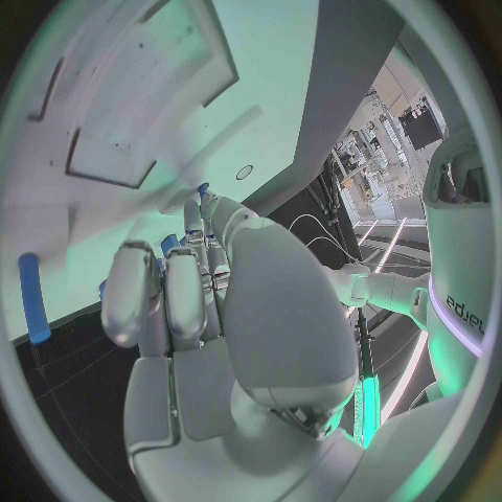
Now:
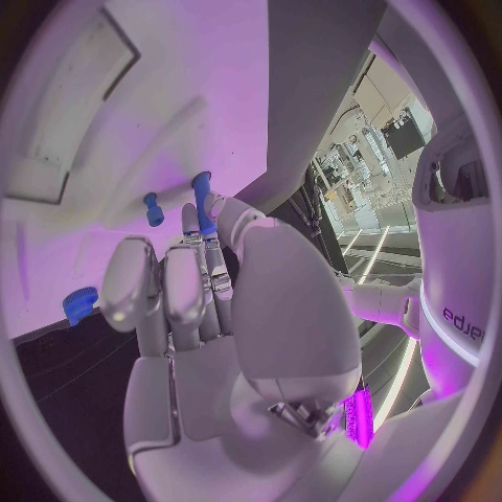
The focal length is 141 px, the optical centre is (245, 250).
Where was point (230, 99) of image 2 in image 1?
[277, 108]
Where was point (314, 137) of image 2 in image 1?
[336, 132]
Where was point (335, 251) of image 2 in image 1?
[351, 240]
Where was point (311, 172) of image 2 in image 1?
[329, 160]
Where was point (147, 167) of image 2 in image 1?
[208, 160]
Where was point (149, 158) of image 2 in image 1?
[211, 153]
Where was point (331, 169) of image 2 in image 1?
[347, 156]
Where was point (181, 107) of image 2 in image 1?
[243, 113]
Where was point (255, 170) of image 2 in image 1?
[284, 162]
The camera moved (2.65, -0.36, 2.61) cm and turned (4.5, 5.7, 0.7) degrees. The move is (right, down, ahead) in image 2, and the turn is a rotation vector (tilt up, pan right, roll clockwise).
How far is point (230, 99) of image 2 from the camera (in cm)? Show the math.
In image 1: (277, 108)
Lens distortion: too large to triangulate
Depth ≈ 7.7 cm
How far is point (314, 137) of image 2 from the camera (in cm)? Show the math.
In image 1: (336, 132)
Lens distortion: too large to triangulate
Depth ≈ 20.8 cm
